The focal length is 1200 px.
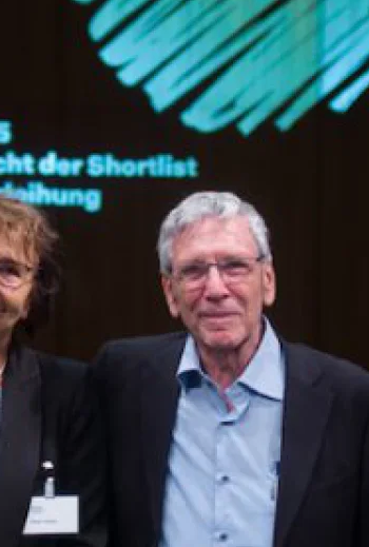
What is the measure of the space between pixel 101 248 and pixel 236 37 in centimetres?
169

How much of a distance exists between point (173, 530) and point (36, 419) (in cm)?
26

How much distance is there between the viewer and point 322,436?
176cm

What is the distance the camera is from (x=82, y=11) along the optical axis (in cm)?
809

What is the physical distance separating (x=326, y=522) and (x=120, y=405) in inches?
14.0

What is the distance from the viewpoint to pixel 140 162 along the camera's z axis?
8.18 meters

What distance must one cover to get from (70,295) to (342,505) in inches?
259

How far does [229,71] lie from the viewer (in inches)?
321

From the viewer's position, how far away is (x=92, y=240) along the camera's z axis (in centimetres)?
820

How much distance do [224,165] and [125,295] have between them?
113 centimetres

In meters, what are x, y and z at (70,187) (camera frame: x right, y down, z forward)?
(-0.78, -0.59, 8.16)

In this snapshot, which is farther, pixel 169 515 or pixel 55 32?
pixel 55 32

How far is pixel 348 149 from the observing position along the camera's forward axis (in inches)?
330

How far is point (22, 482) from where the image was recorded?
5.63ft

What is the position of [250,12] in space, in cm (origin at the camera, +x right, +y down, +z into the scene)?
(44, -176, 811)

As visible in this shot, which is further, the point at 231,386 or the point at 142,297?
the point at 142,297

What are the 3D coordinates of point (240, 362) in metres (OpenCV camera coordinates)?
(0.08, 0.13, 1.80)

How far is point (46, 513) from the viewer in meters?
1.72

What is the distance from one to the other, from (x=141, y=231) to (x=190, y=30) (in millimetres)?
1399

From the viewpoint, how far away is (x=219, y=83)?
26.8 feet

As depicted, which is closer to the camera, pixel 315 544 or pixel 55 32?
pixel 315 544
